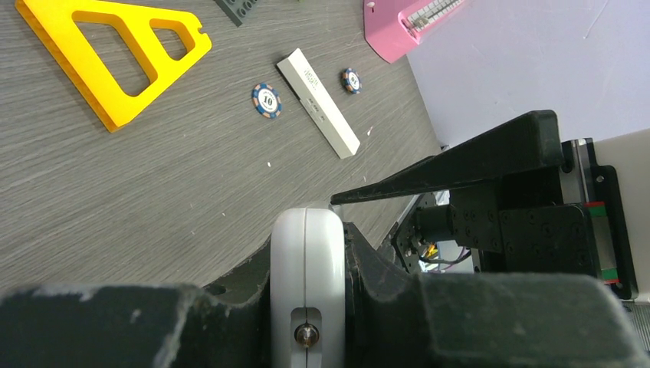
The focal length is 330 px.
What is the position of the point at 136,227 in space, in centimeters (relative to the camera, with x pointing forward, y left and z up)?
(24.6, 14.1, -3.2)

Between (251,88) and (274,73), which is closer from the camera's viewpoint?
(251,88)

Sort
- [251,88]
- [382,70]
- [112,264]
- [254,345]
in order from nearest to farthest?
1. [254,345]
2. [112,264]
3. [251,88]
4. [382,70]

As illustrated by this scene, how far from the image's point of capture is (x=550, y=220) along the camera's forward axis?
134 millimetres

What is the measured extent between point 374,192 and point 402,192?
0.016m

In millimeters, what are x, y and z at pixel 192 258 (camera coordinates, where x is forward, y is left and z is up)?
(274, 111, -62)

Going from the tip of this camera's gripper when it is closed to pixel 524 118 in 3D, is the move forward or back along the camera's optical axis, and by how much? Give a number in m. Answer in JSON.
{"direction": "back", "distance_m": 0.023}

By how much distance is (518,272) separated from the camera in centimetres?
15.8

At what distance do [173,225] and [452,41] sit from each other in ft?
2.239

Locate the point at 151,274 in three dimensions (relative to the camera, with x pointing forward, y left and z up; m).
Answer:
(0.248, 0.131, -0.068)

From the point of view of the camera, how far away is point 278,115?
15.18 inches

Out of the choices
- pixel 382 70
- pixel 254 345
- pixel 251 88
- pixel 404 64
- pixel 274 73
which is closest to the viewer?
pixel 254 345

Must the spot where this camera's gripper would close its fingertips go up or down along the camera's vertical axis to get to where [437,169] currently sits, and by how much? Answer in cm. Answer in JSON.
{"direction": "up", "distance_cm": 2.6}

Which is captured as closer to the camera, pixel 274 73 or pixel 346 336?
pixel 346 336

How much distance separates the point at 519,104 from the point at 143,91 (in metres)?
0.713

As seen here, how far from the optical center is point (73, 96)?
231 millimetres

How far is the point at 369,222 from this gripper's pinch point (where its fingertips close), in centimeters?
34.9

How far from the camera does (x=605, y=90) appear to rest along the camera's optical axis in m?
0.618

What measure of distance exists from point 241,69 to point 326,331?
0.339 m

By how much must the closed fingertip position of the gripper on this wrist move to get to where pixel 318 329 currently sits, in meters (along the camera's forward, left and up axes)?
(-0.080, -0.002, -0.012)

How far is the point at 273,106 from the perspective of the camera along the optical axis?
0.377m

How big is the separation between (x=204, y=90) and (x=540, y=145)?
0.284 metres

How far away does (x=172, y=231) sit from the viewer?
0.874ft

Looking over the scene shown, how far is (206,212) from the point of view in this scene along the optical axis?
0.292 meters

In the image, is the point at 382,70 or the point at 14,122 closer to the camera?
the point at 14,122

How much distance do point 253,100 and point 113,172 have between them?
0.163 metres

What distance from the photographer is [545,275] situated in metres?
0.036
